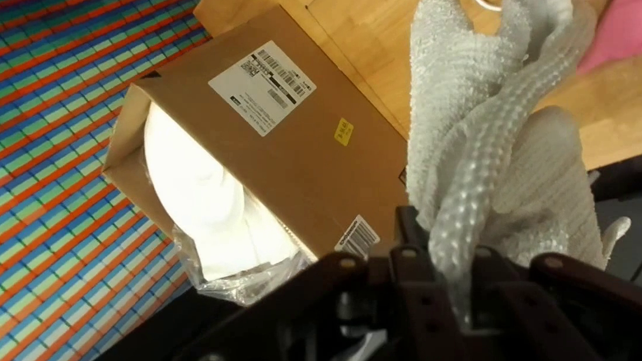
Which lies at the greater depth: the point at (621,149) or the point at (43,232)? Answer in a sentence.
The point at (43,232) is more distant.
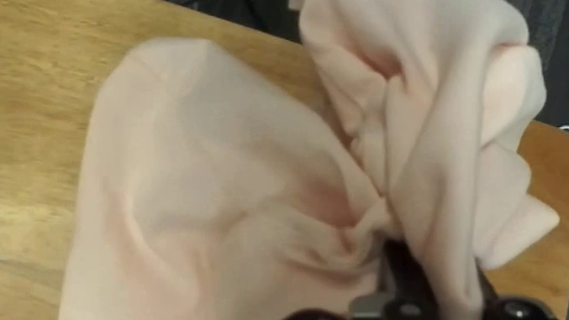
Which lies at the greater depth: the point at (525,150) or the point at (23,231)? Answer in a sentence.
The point at (525,150) is more distant.
